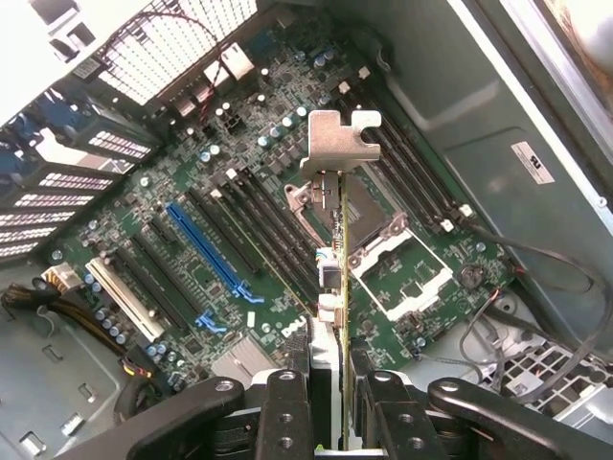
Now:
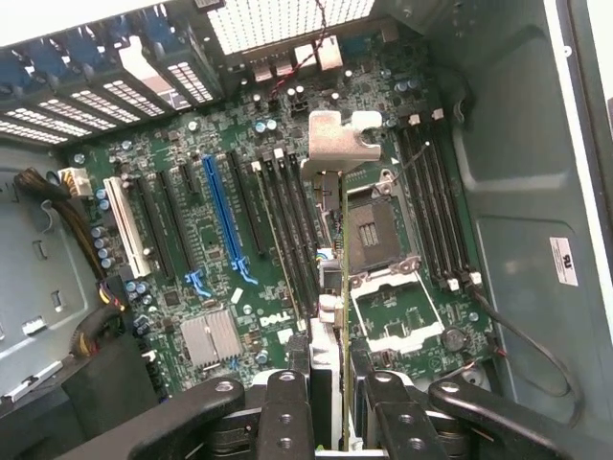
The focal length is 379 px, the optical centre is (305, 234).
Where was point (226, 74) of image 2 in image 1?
[153, 121]
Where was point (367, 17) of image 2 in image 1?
[256, 13]
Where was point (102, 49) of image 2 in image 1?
[20, 153]
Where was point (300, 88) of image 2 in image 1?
[226, 105]
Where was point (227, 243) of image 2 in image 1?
[221, 276]
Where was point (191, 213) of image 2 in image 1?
[177, 261]
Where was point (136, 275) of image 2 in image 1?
[151, 339]
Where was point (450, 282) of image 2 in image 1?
[443, 224]
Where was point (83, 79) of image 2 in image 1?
[15, 186]
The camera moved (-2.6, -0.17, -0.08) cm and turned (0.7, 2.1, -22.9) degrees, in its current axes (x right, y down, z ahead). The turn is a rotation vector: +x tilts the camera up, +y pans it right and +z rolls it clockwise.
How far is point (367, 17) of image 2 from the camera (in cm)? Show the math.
In image 1: (256, 13)
Lens distortion: small
Without the rotation = (256, 13) rotated by (-0.7, -2.1, 22.9) degrees = (331, 14)
Shift in x = 331 - 367 = -36 px
Pixels from centre = 331 - 305 = 26 px
Depth = (focal length * move right - pixels from centre * move ahead) / shift = (379 * (-2.6) - 26 * (-0.08)) / (-36) = (-985.4 - (-2.08)) / (-36) = -983.32 / (-36) = 27.3 cm
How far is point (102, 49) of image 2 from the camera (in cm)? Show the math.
In image 1: (20, 153)
Lens distortion: small
Without the rotation = (20, 153) rotated by (-0.7, -2.1, 22.9) degrees = (54, 46)
Shift in x = 54 - 102 = -48 px
Pixels from centre = 54 - 305 = -251 px
Depth = (focal length * move right - pixels from centre * move ahead) / shift = (379 * (-2.6) - (-251) * (-0.08)) / (-48) = (-985.4 - 20.08) / (-48) = -1005.48 / (-48) = 20.9 cm
